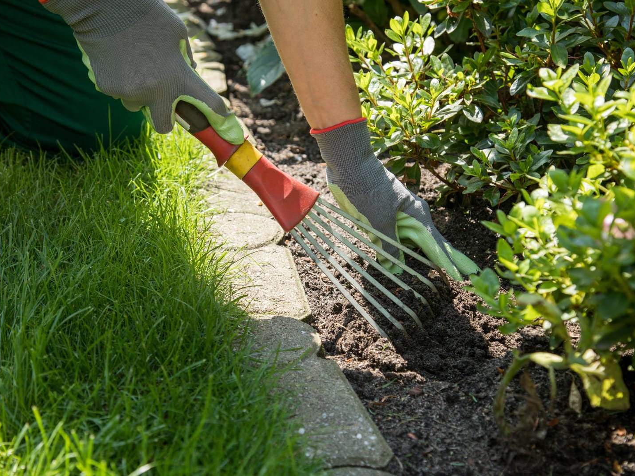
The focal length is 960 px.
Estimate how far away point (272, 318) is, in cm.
100.0
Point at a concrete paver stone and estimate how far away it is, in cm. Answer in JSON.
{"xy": [273, 283], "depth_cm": 106.2}
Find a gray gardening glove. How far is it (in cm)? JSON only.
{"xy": [383, 200], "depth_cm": 105.1}
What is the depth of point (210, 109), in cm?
100.3
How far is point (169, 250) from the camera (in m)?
1.04
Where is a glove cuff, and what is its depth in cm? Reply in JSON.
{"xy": [349, 156], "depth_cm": 104.0}
